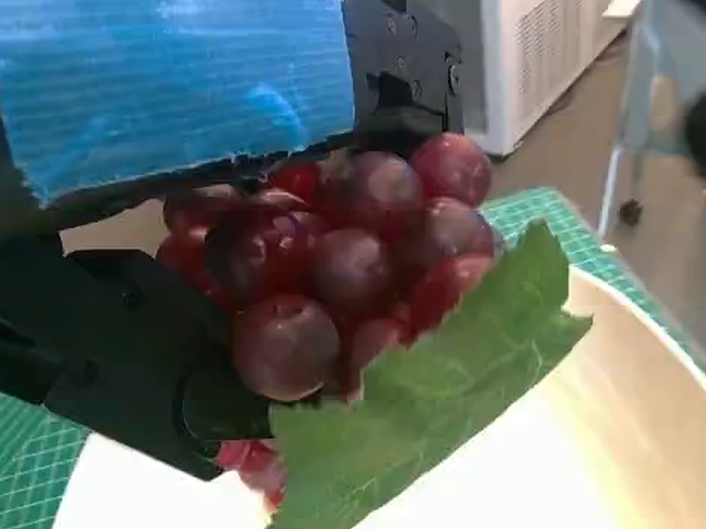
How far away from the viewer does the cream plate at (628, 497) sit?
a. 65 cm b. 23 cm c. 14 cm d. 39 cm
b

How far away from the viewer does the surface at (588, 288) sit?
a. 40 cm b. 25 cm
b

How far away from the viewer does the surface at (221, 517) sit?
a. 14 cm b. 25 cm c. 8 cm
b

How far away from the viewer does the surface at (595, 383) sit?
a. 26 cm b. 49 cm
a

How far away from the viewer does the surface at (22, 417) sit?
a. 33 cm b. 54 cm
a

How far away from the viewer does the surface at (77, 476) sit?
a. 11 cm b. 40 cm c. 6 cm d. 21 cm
d

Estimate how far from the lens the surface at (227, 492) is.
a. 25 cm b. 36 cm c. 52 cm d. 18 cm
a

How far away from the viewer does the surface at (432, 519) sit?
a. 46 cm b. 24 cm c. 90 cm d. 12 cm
b

